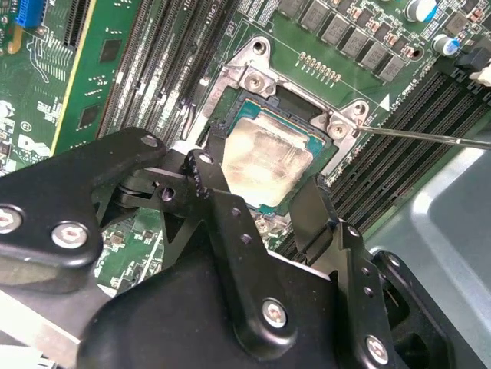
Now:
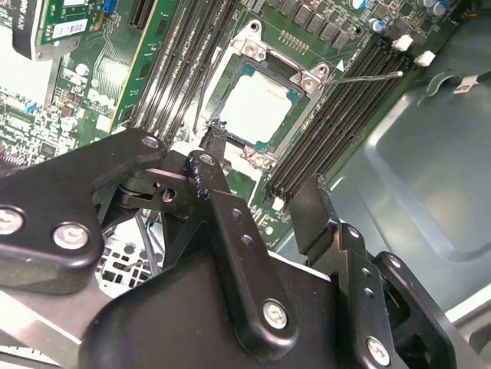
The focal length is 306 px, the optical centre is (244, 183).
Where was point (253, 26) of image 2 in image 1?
[257, 46]
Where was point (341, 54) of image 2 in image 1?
[387, 88]
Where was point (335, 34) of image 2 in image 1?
[383, 58]
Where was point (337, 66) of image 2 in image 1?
[381, 103]
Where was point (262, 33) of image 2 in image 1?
[271, 56]
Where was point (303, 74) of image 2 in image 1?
[331, 117]
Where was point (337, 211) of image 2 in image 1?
hidden
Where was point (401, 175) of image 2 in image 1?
[482, 274]
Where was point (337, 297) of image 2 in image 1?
on the gripper
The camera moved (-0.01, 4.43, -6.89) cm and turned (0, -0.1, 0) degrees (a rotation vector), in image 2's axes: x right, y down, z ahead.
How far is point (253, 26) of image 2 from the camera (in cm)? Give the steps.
Match in image 1: (257, 46)
Lens distortion: small
Corrected for the turn = (257, 46) rotated by (0, 0.1, 0) degrees = (258, 46)
Disparity in y = 46 − 26 = 20 px
Pixels from centre = 46 − 183 = -137 px
Depth = (focal length × move down − pixels from centre × move ahead) ÷ disparity = (306 × 4.43 − (-137) × (-6.89)) ÷ 20 = (1355.58 − 943.93) ÷ 20 = 411.65 ÷ 20 = 20.6 cm
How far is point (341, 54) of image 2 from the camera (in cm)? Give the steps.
Match in image 1: (387, 88)
Lens distortion: small
Corrected for the turn = (387, 88) rotated by (0, 0.1, 0) degrees = (388, 88)
Disparity in x = 388 − 341 = 47 px
Pixels from centre = 388 − 244 = 144 px
Depth = (focal length × move right − pixels from centre × move ahead) ÷ disparity = (306 × (-0.01) − 144 × (-6.89)) ÷ 47 = (-3.06 − (-992.16)) ÷ 47 = 989.1 ÷ 47 = 21.0 cm
